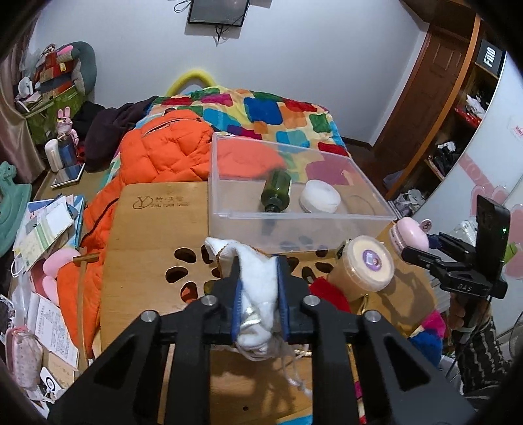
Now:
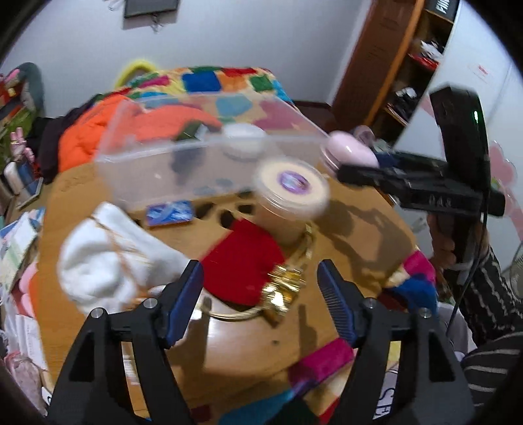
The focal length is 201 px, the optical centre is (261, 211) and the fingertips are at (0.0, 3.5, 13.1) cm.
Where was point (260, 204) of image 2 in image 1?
[345, 272]
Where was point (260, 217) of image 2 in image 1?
[337, 278]
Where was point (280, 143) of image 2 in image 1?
[361, 219]
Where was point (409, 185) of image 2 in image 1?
[449, 274]
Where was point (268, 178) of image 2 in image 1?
[356, 255]
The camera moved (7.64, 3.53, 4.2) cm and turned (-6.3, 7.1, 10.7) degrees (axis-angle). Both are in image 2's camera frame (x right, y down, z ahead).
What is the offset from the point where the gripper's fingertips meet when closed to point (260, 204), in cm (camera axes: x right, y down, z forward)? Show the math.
In image 1: (345, 272)
Lens distortion: too large to triangulate
Depth ≈ 16.3 cm
Right of the camera = (x - centre x) * depth / focal length = (260 - 261) * 16.3 / 201 = -0.1 cm
Down from the camera = (y - centre y) * depth / focal length = (204 - 211) * 16.3 / 201 = -0.6 cm
Offset = (right, down, depth) - fingertips = (-0.1, -0.6, 16.3) - (0.0, 3.5, 13.1) = (-0.1, -4.1, 3.2) cm
Would closing now pinch that exact spot? no
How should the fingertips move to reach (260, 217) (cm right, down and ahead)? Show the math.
In image 1: (337, 278)
Lens distortion: too large to triangulate
Depth ≈ 17.4 cm
Right of the camera = (x - centre x) * depth / focal length = (260 - 261) * 17.4 / 201 = -0.1 cm
Down from the camera = (y - centre y) * depth / focal length = (217 - 211) * 17.4 / 201 = 0.5 cm
Offset = (right, down, depth) - fingertips = (-0.1, 0.5, 17.4) - (0.0, 3.5, 13.1) = (-0.1, -3.0, 4.3) cm
Would closing now pinch that exact spot? no
